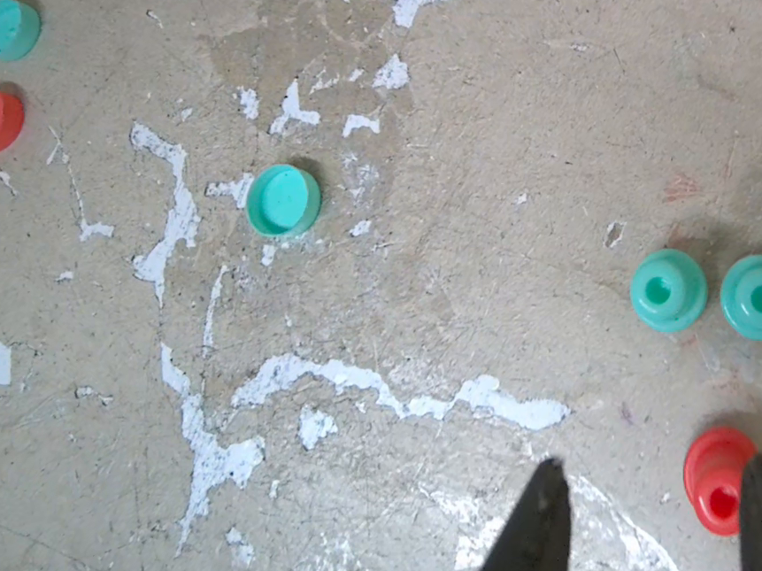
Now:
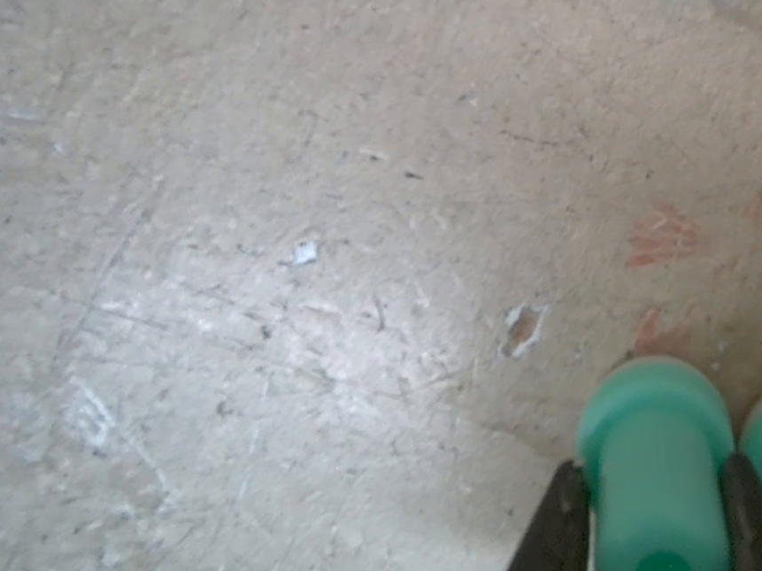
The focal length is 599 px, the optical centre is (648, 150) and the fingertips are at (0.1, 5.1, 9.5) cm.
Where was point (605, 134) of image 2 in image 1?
[652, 141]
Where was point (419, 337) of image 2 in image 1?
[568, 237]
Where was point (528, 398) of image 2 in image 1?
[617, 268]
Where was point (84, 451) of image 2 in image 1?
[422, 292]
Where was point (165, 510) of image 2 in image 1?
[452, 322]
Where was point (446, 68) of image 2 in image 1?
[584, 116]
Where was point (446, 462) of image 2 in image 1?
[577, 301]
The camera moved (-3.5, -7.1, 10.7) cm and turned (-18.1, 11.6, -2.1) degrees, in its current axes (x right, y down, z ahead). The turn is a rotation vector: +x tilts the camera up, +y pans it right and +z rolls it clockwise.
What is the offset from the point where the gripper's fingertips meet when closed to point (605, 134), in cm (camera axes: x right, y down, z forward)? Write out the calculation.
Same point in image 1: (652, 141)
Lens distortion: small
Corrected for the turn = (652, 141) rotated by (18.1, -11.6, 2.1) degrees = (529, -61)
Parallax in y = -61 − 134 = -195 px
Pixels from centre = -61 − 150 = -211 px
Depth = (focal length × move down − pixels from centre × move ahead) / parallax = (599 × (-7.1) − (-211) × 10.7) / (-195) = (-4252.9 − (-2257.7)) / (-195) = -1995.2 / (-195) = 10.2 cm
Right of the camera = (x − centre x) × depth / focal length = (605 − 648) × 10.2 / 599 = -0.7 cm
Down from the camera = (y − centre y) × depth / focal length = (134 − 150) × 10.2 / 599 = -0.3 cm
Offset = (right, down, depth) − fingertips = (-0.7, -0.3, 10.2) − (0.1, 5.1, 9.5) = (-0.8, -5.4, 0.7) cm
If I closed now, would that point be between the fingertips? no
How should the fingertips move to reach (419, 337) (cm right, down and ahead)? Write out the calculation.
Same point in image 1: (568, 237)
Lens distortion: small
Corrected for the turn = (568, 237) rotated by (18.1, -11.6, 2.1) degrees = (438, 40)
Parallax in y = 40 − 337 = -297 px
Pixels from centre = 40 − 150 = -110 px
Depth = (focal length × move down − pixels from centre × move ahead) / parallax = (599 × (-7.1) − (-110) × 10.7) / (-297) = (-4252.9 − (-1177)) / (-297) = -3075.9 / (-297) = 10.4 cm
Right of the camera ≈ -3.9 cm
Down from the camera ≈ 3.0 cm
Offset = (right, down, depth) − fingertips = (-3.9, 3.0, 10.4) − (0.1, 5.1, 9.5) = (-4.0, -2.1, 0.9) cm
If I closed now, would that point be between the fingertips? no
